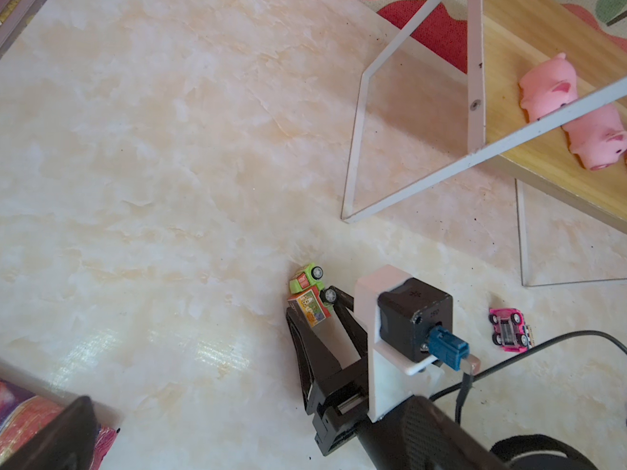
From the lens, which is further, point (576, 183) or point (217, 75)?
point (217, 75)

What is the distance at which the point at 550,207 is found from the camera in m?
0.57

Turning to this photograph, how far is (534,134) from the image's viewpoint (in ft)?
0.73

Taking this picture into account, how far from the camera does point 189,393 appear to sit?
25.2 centimetres

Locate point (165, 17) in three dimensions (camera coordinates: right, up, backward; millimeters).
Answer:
(-163, 224, -321)

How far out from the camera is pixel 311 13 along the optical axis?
430 mm

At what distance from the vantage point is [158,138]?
287 mm

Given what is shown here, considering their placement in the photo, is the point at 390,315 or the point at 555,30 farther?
the point at 555,30

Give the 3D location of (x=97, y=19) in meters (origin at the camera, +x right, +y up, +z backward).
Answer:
(-0.218, 0.204, -0.283)

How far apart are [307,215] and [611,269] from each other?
53.3 cm

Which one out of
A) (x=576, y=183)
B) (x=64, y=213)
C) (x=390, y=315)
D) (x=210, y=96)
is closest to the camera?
(x=390, y=315)

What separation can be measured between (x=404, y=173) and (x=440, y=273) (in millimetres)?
124

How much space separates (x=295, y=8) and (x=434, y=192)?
291 mm

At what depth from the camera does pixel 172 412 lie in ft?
0.80

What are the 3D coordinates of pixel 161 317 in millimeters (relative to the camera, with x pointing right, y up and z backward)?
(-130, -66, -254)

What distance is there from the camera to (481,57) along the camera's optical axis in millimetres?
267

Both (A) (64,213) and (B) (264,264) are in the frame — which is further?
(B) (264,264)

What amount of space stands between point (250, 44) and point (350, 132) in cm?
15.7

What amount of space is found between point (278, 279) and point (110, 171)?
18.3 cm

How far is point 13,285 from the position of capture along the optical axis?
20.5 centimetres

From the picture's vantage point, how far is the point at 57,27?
262 millimetres

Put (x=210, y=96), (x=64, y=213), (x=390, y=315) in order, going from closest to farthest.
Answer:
1. (x=390, y=315)
2. (x=64, y=213)
3. (x=210, y=96)

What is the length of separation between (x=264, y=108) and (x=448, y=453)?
341 millimetres
